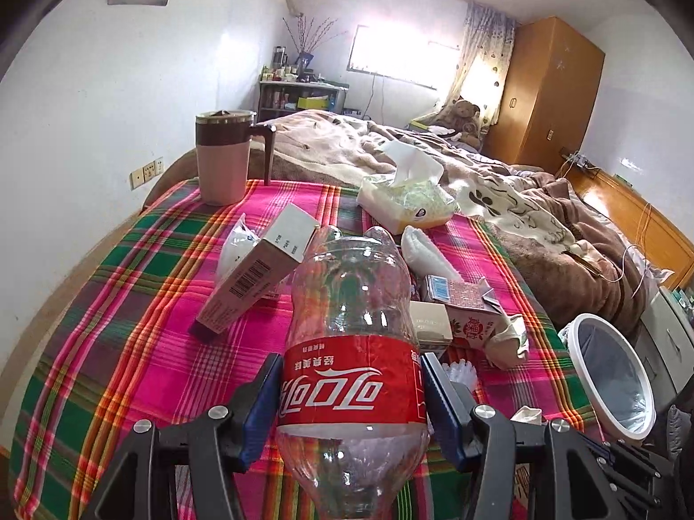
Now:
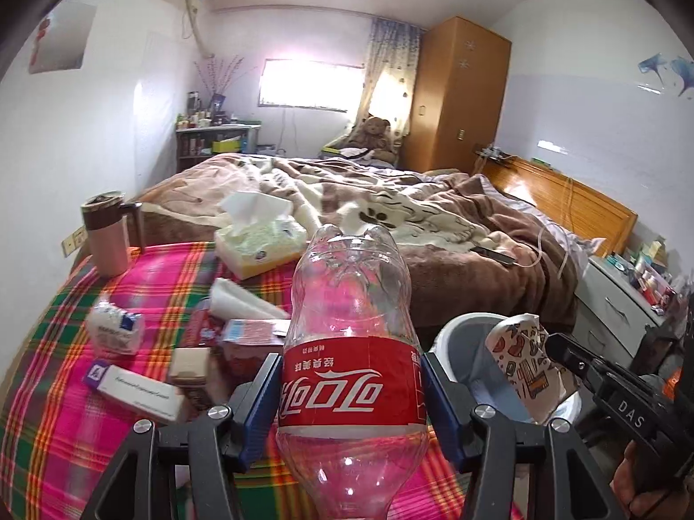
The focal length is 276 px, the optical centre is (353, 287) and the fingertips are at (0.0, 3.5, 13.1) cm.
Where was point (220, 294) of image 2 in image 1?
[418, 244]
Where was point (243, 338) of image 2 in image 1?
[452, 299]
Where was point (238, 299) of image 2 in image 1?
[434, 254]
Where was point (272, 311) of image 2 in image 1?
[457, 274]
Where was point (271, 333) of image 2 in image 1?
[480, 297]
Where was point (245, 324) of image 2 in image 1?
[447, 283]
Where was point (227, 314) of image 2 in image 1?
[426, 268]
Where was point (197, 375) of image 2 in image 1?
[441, 337]
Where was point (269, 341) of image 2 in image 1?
[478, 305]
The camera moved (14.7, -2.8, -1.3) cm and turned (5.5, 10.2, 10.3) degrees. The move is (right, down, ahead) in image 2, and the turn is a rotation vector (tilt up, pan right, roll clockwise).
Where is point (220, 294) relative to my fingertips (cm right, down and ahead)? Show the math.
Match in image 1: (418, 244)
Lens distortion: too large to triangulate
Estimated depth ~ 26.3 cm
Right of the camera ~ -13.8 cm
Down from the camera ~ 0.7 cm
Offset = (right, down, depth) - fingertips = (-13.8, 0.7, 26.3) - (0.0, 3.5, 13.1) = (-13.8, -2.8, 13.2) cm
If I closed now, would that point be between the fingertips? no
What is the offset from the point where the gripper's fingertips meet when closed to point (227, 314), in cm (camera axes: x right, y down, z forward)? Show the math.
Match in image 1: (426, 268)
Lens distortion: too large to triangulate
Estimated depth ~ 25.9 cm
Right of the camera ~ -12.8 cm
Down from the camera ~ 2.7 cm
Offset = (right, down, depth) - fingertips = (-12.8, 2.7, 25.9) - (0.0, 3.5, 13.1) = (-12.8, -0.8, 12.8) cm
If I closed now, would that point be between the fingertips? no
